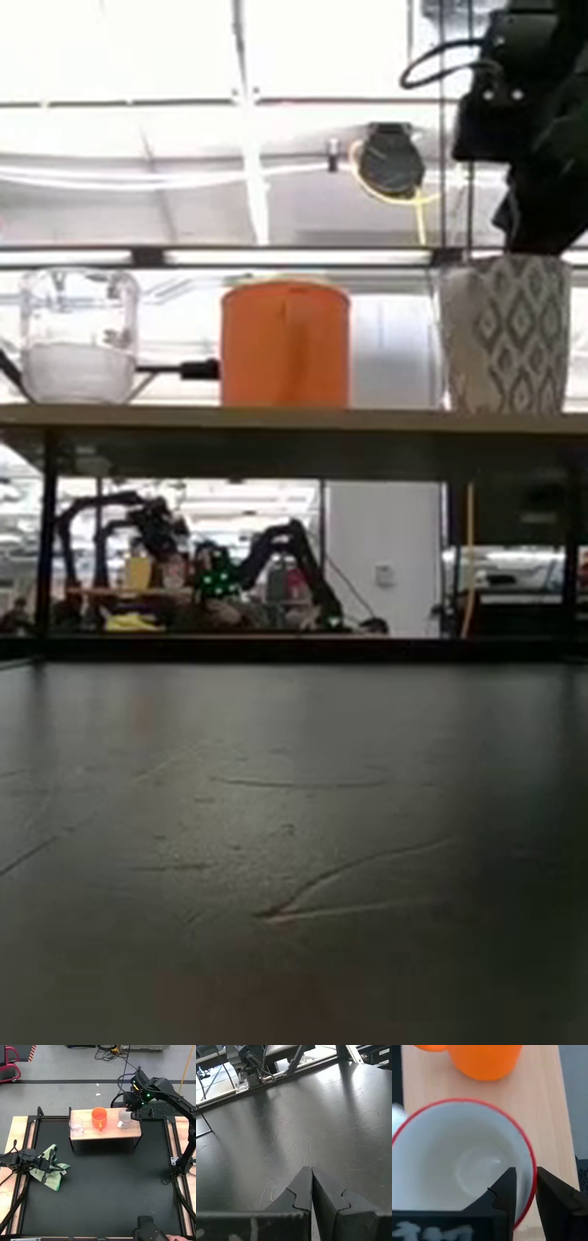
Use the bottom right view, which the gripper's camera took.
<question>How much distance separates the camera from pixel (581, 1152), in inches?</question>
<answer>~41.7 inches</answer>
<question>How much distance separates the camera from pixel (544, 1106), in inches?</question>
<answer>~8.5 inches</answer>
<question>How much distance separates the camera from pixel (508, 1059), in inches?</question>
<answer>~6.8 inches</answer>
<question>How much distance separates the camera from the white mug seen at (453, 1165), in inches?</question>
<answer>~5.8 inches</answer>
<question>How much distance separates the camera from pixel (537, 1172), in inches?</question>
<answer>~3.6 inches</answer>
<question>How much distance separates the camera from pixel (558, 1218), in inches?</question>
<answer>~2.5 inches</answer>
<question>Camera-to-pixel (419, 1155) range, in inches?</question>
<answer>~4.9 inches</answer>
